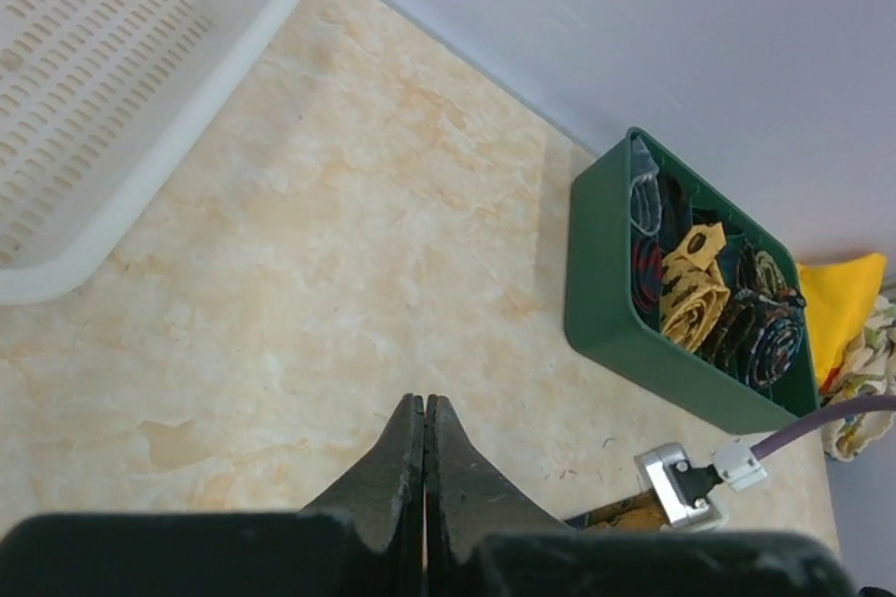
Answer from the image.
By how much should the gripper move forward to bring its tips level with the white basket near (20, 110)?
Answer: Around 23.8 cm forward.
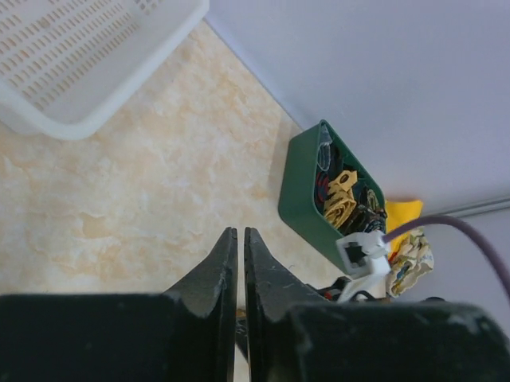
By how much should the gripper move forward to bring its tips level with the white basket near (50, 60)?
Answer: Around 28.6 cm forward.
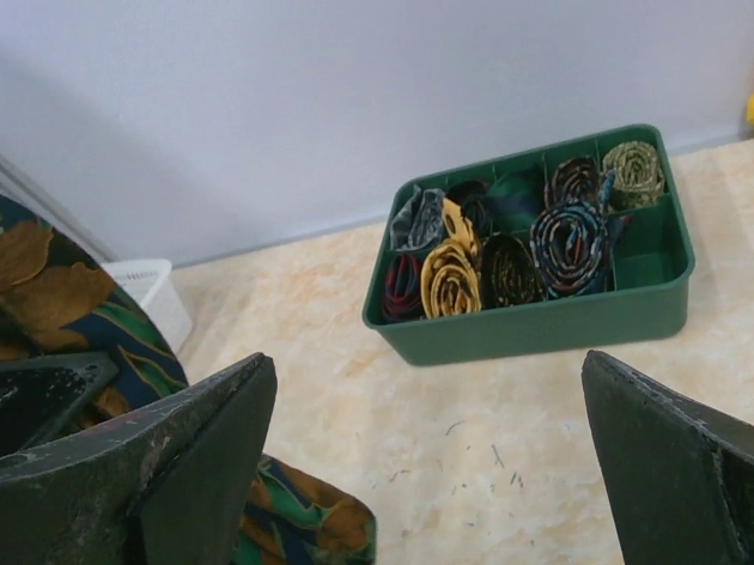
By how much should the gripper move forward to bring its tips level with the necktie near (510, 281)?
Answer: Around 24.1 cm forward.
